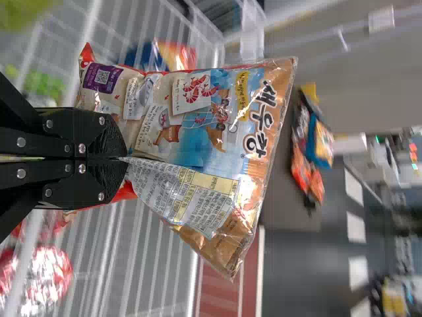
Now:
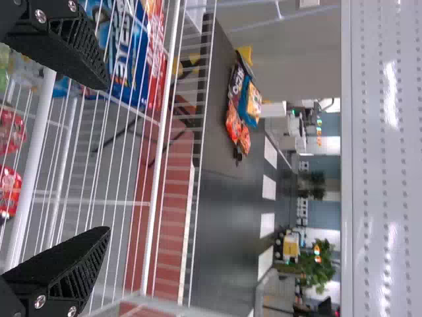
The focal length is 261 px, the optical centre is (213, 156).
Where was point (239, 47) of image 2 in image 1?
[302, 86]
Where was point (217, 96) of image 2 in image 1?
[279, 143]
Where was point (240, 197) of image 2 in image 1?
[321, 241]
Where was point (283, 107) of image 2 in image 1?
[361, 140]
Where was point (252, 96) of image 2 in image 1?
[321, 137]
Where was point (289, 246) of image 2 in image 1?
[390, 299]
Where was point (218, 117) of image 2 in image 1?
[282, 165]
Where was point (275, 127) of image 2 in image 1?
[357, 159]
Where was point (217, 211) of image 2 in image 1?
[294, 258]
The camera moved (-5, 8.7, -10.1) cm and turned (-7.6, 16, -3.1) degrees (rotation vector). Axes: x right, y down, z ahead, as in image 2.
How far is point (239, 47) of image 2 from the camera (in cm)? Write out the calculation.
Same point in image 1: (302, 86)
Lens distortion: small
Corrected for the turn = (302, 86) rotated by (7.6, -16, 3.1) degrees = (232, 55)
Disparity in y = 55 − 47 = 8 px, too small to triangulate
Estimated depth ≈ 174.1 cm
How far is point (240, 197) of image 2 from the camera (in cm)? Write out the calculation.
Same point in image 1: (321, 241)
Lens distortion: small
Corrected for the turn = (321, 241) rotated by (7.6, -16, 3.1) degrees = (237, 203)
Disparity in y = 203 − 197 = 6 px, too small to triangulate
Estimated depth ≈ 447.3 cm
